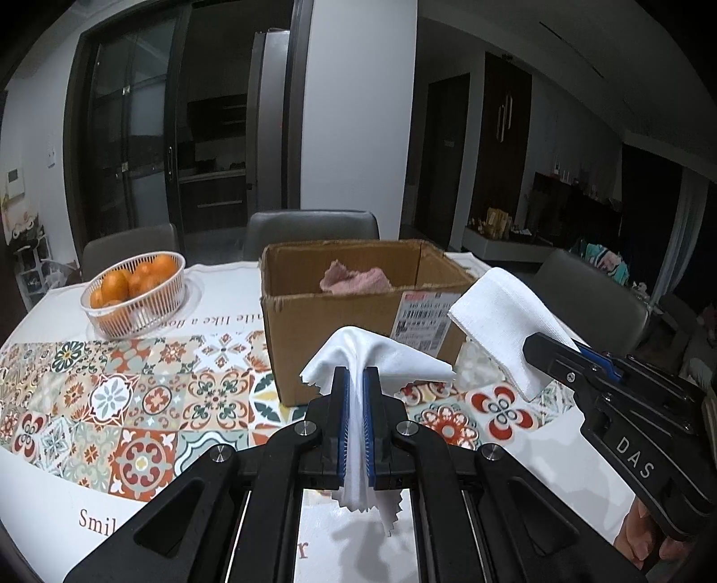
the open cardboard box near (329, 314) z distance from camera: 249 millimetres
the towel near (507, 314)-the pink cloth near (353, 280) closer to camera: the towel
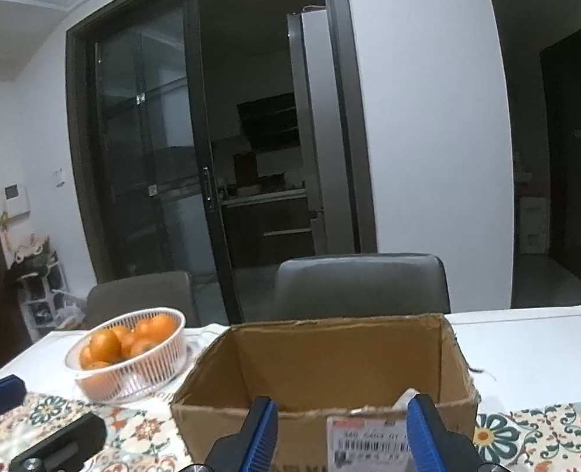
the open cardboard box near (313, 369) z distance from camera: 368 millimetres
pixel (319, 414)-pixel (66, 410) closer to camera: pixel (319, 414)
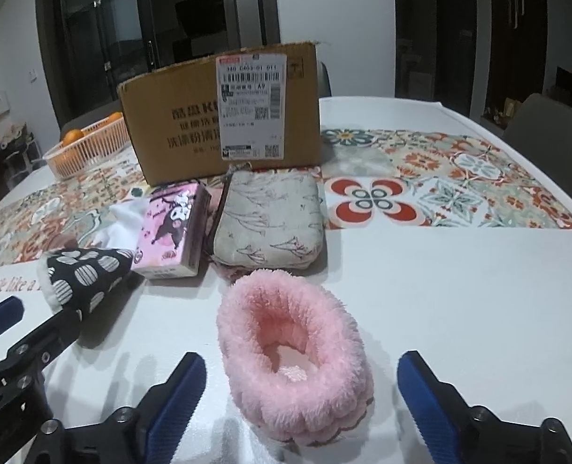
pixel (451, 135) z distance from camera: 443 millimetres
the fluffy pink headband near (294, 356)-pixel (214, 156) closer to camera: the fluffy pink headband near (294, 356)
